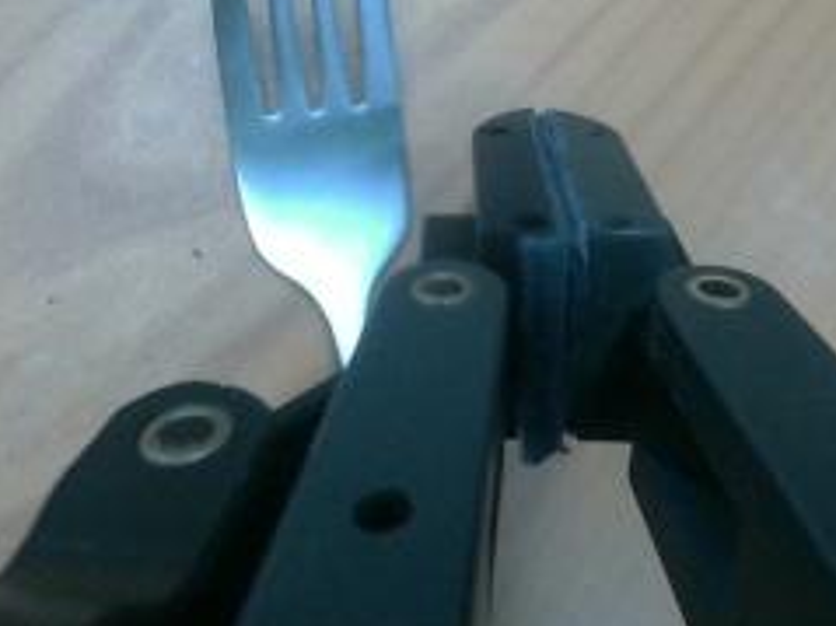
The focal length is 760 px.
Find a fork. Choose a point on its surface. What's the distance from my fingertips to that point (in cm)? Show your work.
Where the fingertips would meet: at (520, 215), depth ≈ 10.8 cm
Fork: at (320, 152), depth ≈ 10.8 cm
Ahead = object depth - fingertip depth = 10.8 - 10.8 = 0.0 cm
Right of the fingertips ≈ -2.8 cm
Down from the fingertips ≈ -0.9 cm
Distance = sqrt(ahead^2 + right^2 + down^2) = sqrt(0.0^2 + (-2.8)^2 + (-0.9)^2) = 2.9 cm
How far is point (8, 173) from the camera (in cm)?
9.9
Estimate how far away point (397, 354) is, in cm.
6.6
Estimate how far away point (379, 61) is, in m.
0.111
